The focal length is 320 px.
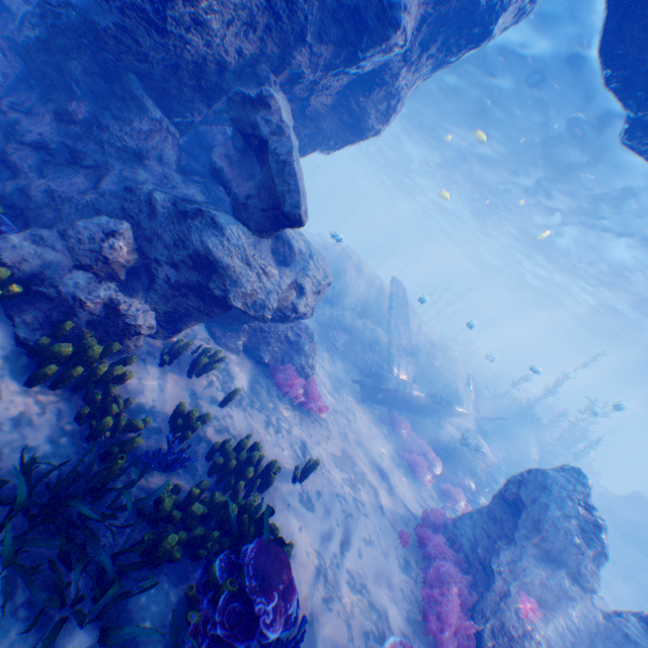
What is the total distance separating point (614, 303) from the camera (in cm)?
2441

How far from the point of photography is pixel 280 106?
5.97 metres

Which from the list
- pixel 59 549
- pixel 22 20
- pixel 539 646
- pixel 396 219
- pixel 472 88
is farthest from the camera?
pixel 396 219

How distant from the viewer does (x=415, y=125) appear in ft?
76.3

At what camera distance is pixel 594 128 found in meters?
12.0

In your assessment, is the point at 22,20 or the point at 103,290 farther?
the point at 22,20

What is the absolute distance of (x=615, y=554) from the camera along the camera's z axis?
1861 cm

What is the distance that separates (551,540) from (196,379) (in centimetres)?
807

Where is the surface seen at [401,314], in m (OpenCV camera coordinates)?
(4.26, -0.53, 17.83)

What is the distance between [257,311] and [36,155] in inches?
184

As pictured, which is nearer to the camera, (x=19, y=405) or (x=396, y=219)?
(x=19, y=405)

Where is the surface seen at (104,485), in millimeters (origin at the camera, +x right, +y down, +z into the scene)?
(-2663, 1962, 3936)

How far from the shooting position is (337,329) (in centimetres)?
1641

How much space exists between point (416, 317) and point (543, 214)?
10187mm

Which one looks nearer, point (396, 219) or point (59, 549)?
point (59, 549)

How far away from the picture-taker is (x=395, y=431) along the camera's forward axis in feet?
46.1

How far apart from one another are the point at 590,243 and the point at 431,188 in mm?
17813

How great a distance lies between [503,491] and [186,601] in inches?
284

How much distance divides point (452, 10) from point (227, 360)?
9137 millimetres

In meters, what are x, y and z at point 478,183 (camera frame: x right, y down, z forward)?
(11.42, -10.37, 23.97)

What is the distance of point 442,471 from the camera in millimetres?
13438

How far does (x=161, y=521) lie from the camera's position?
419 cm

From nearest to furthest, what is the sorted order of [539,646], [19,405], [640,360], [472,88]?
1. [19,405]
2. [539,646]
3. [472,88]
4. [640,360]
